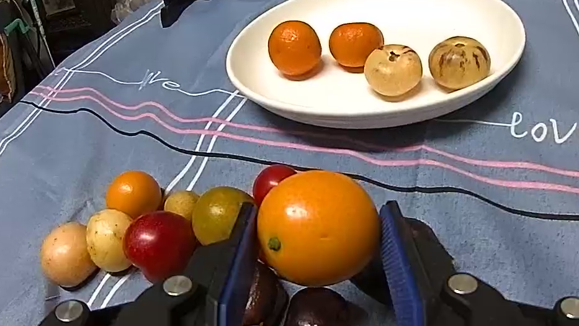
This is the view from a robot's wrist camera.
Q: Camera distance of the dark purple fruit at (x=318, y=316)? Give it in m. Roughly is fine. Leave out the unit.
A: 0.14
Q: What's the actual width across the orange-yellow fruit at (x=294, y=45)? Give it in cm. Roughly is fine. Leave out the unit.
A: 4
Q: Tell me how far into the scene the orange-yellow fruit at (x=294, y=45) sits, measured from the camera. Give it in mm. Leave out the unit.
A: 301
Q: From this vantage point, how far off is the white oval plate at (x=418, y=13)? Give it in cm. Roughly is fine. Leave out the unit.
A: 37
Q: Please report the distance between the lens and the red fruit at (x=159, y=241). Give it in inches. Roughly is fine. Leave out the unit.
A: 7
